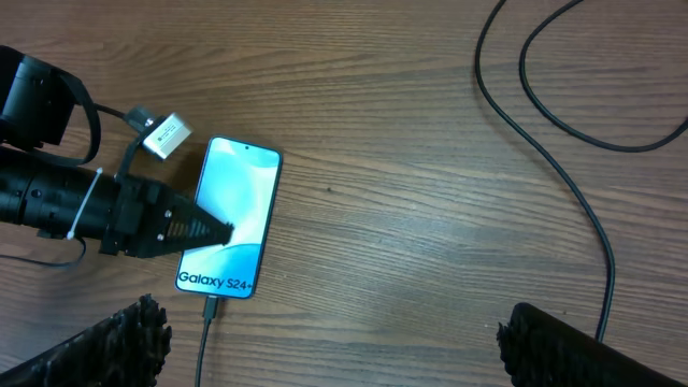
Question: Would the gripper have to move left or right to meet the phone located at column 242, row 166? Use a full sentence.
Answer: The phone located at column 242, row 166 lies to the gripper's left.

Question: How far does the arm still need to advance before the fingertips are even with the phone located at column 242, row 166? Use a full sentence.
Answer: Along where the gripper points, the separation between its tips and the phone located at column 242, row 166 is 28.0 cm.

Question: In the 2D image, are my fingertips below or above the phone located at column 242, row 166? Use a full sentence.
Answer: In the 2D image, the fingertips are below the phone located at column 242, row 166.

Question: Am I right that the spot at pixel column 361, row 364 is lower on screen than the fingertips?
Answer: Yes.

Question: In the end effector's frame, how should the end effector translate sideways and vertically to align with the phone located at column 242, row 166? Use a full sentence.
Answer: To center the phone located at column 242, row 166 on the tool axis, the gripper moves 10.8 cm to the left and 5.9 cm down.

